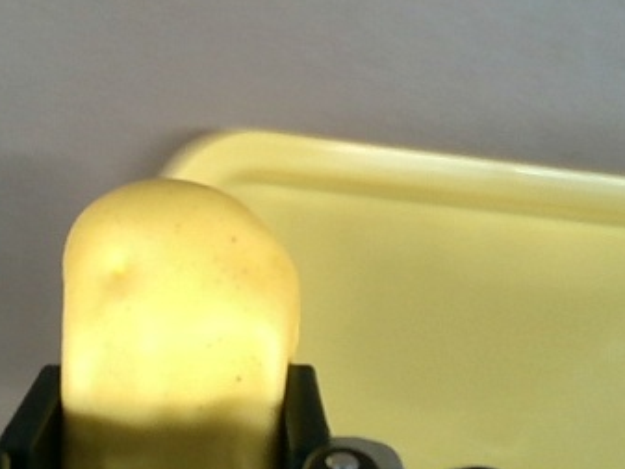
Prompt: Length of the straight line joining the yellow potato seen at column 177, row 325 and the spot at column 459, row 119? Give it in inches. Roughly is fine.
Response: 8 inches.

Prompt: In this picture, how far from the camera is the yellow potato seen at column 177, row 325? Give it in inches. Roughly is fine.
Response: 5 inches.

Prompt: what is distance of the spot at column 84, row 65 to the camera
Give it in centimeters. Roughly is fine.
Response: 27 centimeters.

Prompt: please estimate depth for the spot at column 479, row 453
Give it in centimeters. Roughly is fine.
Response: 33 centimeters.

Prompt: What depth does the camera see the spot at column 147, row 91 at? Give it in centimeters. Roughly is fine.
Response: 27 centimeters.

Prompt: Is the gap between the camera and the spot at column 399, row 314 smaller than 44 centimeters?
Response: Yes.

